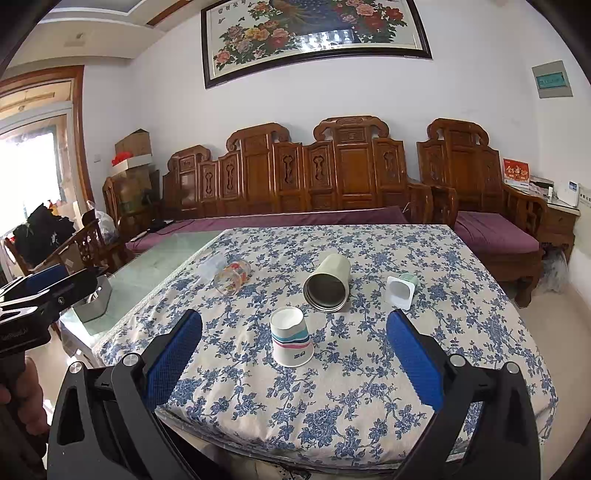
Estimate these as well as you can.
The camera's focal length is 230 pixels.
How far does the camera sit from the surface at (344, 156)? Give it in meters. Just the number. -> 1.42
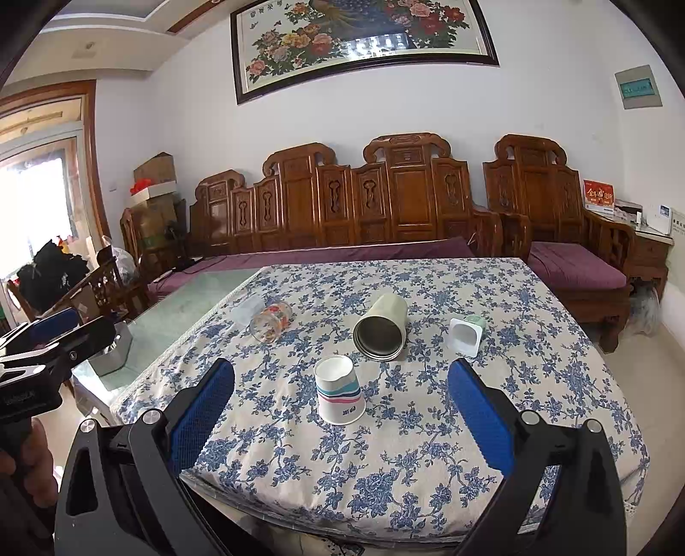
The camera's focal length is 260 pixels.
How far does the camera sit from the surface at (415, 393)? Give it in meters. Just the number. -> 0.37
